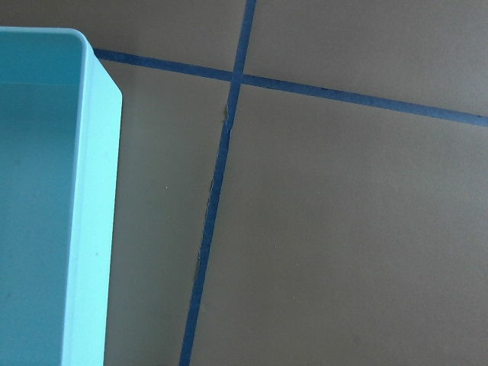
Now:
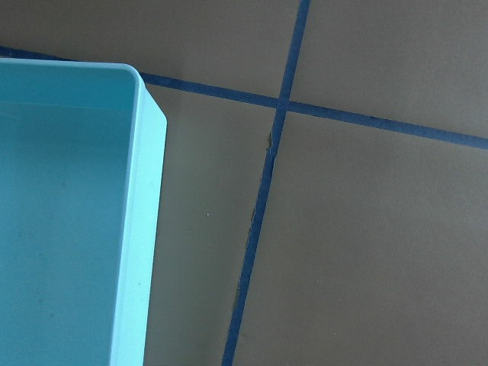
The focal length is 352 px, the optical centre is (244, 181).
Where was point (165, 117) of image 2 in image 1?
[119, 91]
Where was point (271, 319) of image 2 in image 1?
[231, 287]
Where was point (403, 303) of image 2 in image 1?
[357, 264]
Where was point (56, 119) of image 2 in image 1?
[8, 96]
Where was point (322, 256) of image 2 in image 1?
[280, 223]
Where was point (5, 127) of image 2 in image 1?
out of view
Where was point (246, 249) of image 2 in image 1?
[205, 220]
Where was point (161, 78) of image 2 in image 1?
[116, 54]
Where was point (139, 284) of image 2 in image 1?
[96, 254]
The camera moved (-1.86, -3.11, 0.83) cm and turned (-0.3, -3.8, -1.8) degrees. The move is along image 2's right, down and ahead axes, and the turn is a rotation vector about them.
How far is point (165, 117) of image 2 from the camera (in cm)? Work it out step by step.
Same point in image 1: (119, 91)
Lens distortion: small
Without the rotation = (119, 91) rotated by (0.3, 3.8, 1.8) degrees = (147, 87)
Disparity in y = 87 − 117 = -30 px
Pixels from centre = 87 − 181 = -94 px
Depth = (focal length × move down − pixels from centre × move ahead) / disparity = (352 × (-3.11) − (-94) × 0.83) / (-30) = (-1094.72 − (-78.02)) / (-30) = -1016.7 / (-30) = 33.9 cm
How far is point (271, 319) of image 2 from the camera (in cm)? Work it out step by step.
Same point in image 1: (231, 287)
Lens distortion: small
Without the rotation = (231, 287) rotated by (0.3, 3.8, 1.8) degrees = (251, 285)
Disparity in y = 285 − 319 = -34 px
Pixels from centre = 285 − 181 = 104 px
Depth = (focal length × move down − pixels from centre × move ahead) / disparity = (352 × (-3.11) − 104 × 0.83) / (-34) = (-1094.72 − 86.32) / (-34) = -1181.04 / (-34) = 34.7 cm
